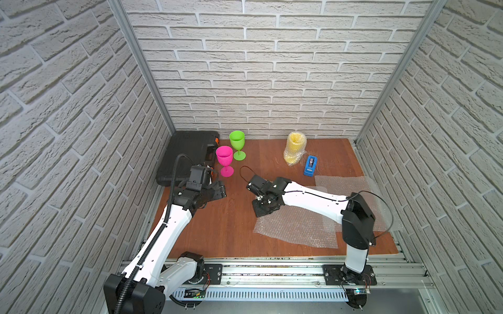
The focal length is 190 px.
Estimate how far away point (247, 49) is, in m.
0.841
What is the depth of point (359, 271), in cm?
62.1
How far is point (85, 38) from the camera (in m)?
0.588
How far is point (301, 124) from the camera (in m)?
1.181
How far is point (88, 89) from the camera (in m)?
0.601
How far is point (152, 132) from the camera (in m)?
0.989
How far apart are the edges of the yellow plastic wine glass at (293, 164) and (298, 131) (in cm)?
18.8
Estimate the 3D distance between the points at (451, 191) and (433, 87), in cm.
39.4
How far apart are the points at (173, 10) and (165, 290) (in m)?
0.944
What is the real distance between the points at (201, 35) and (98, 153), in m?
0.608
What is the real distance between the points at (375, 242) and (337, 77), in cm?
78.7
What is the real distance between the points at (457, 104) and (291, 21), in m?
0.663
